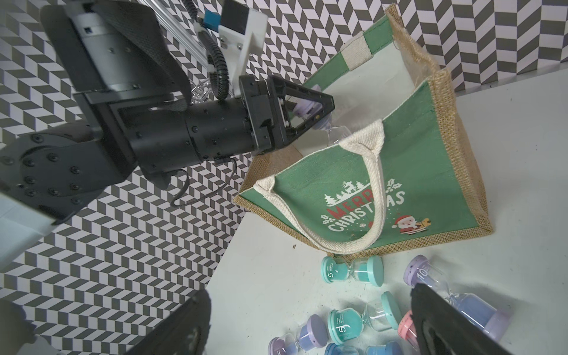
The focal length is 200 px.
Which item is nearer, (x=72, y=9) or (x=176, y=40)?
(x=72, y=9)

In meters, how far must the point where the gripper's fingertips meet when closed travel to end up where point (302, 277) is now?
0.36

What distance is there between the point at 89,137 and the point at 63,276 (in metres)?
0.58

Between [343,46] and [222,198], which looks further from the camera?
[222,198]

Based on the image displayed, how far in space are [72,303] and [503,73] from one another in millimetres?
1073

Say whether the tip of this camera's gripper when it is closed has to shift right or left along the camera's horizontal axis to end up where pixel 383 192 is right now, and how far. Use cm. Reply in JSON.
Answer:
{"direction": "right", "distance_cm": 8.0}

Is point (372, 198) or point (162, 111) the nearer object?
point (162, 111)

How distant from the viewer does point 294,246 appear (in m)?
0.49

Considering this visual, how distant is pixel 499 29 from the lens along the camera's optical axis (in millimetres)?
320

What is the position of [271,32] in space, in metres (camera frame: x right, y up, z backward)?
(-0.062, 0.353, -0.486)

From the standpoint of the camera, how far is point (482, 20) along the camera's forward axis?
1.048 feet

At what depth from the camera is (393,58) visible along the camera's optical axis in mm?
269

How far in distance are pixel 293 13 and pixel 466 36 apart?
0.33 meters

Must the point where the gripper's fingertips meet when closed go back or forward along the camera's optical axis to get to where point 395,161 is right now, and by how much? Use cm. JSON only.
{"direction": "forward", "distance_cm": 10.6}

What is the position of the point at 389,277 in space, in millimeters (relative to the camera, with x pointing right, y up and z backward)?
(149, -137, -317)

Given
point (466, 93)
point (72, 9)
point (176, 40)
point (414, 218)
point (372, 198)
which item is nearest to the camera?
point (72, 9)

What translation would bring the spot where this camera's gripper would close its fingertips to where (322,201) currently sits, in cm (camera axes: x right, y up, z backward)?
(2.7, 3.3, -14.8)

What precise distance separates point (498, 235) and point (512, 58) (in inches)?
11.82

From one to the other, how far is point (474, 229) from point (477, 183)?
0.261 feet

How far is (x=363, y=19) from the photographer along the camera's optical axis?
38.0cm

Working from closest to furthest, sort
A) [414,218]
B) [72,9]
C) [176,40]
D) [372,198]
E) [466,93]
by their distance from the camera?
[72,9]
[372,198]
[414,218]
[466,93]
[176,40]

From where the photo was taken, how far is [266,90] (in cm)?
19.8

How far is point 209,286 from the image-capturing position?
0.63 metres

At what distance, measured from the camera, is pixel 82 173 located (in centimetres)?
16.7

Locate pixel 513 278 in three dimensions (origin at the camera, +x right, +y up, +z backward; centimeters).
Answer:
(25.5, -10.1, -23.1)

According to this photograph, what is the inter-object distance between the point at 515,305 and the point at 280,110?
32.6 centimetres

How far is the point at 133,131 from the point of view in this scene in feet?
0.58
